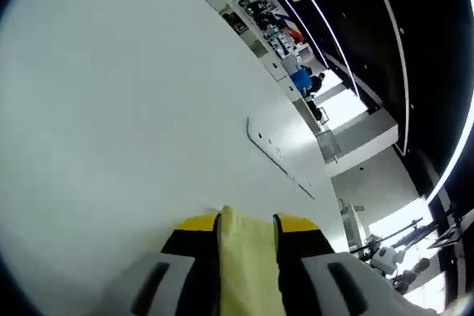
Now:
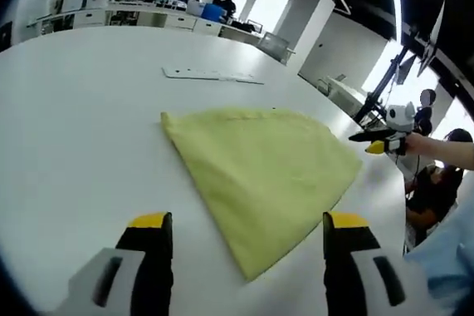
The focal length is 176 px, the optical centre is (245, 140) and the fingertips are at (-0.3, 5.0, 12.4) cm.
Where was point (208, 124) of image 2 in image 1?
[261, 245]
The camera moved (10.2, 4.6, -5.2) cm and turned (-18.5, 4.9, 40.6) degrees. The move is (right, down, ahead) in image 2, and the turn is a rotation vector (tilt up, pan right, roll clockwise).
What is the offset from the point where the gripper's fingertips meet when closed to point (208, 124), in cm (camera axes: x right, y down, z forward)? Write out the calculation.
Same point in image 1: (261, 245)
Lens distortion: too large to triangulate
Depth ≈ 24.6 cm
Right of the camera = (x - centre x) * depth / focal length = (208 - 245) * 24.6 / 176 = -5.2 cm
Down from the camera = (y - centre y) * depth / focal length = (124 - 140) * 24.6 / 176 = -2.2 cm
Offset = (right, down, depth) - fingertips = (-5.2, -2.2, 24.6) - (-0.3, 5.0, 12.4) = (-4.9, -7.2, 12.2) cm
Between the fingers? no
